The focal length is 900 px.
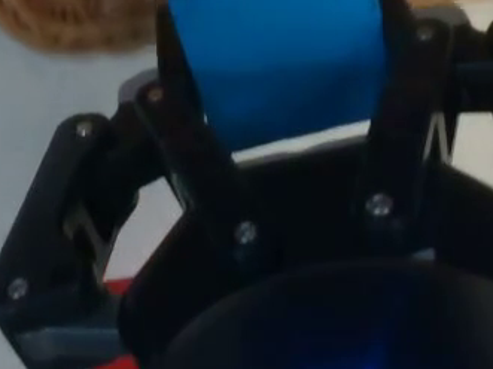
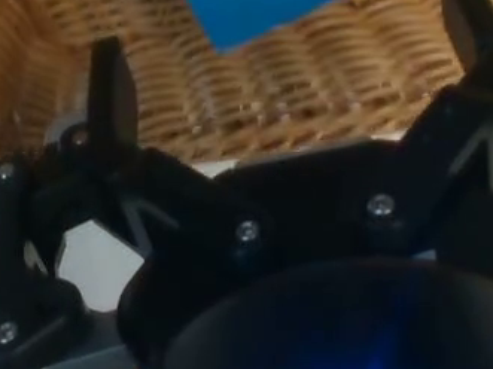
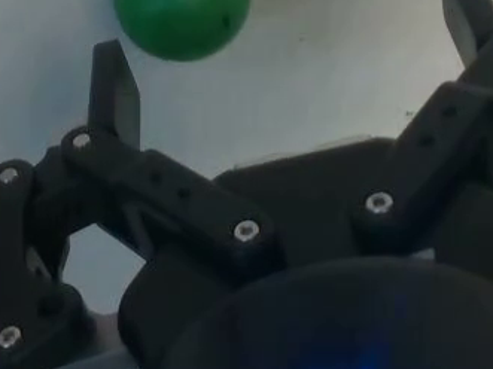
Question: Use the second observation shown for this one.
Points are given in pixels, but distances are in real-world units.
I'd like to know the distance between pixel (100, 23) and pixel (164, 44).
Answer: ~0.026 m

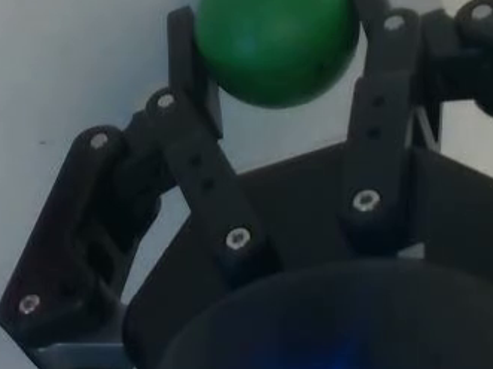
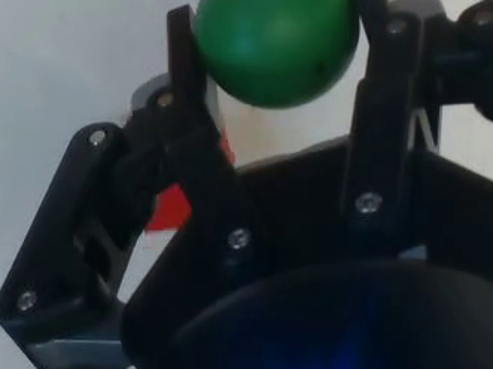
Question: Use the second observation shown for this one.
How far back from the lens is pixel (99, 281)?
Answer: It's about 0.428 m away.

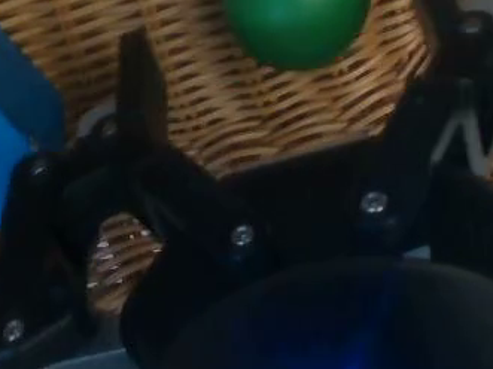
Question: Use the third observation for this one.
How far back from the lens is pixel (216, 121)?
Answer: 0.348 m.

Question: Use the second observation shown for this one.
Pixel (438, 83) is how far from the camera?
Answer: It's about 0.319 m away.

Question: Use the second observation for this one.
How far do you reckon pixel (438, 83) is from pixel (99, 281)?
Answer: Roughly 0.192 m in a straight line.

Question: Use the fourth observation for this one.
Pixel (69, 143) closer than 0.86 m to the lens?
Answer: Yep.

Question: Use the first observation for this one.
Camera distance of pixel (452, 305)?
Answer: Somewhere near 0.118 m.

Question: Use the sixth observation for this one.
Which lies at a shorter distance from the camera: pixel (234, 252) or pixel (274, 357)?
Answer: Pixel (274, 357).

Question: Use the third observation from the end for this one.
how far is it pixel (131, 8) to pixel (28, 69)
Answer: My estimate is 0.047 m.

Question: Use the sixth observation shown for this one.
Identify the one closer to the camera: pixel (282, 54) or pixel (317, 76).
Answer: Pixel (282, 54), by the look of it.

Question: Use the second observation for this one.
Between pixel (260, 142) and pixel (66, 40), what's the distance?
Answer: Somewhere around 0.088 m.

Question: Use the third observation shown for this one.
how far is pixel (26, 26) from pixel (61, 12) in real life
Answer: That's roughly 0.014 m.

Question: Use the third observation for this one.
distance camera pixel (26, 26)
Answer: The depth is 0.305 m.

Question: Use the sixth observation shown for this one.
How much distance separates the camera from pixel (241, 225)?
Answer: 0.140 m or so.

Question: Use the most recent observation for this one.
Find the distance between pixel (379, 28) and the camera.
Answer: Roughly 0.310 m from the viewpoint.

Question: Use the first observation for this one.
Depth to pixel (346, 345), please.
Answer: Close to 0.114 m.

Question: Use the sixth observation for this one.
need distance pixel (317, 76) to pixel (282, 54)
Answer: My estimate is 0.050 m.

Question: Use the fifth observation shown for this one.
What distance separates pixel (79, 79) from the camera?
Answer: Somewhere near 0.486 m.

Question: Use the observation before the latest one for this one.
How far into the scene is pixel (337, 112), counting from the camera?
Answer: It's about 0.493 m away.

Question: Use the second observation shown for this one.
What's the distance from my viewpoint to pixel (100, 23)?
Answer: 0.338 m or so.

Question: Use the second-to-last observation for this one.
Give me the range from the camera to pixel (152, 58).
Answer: The depth is 0.475 m.

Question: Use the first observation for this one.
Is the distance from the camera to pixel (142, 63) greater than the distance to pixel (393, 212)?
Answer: Yep.

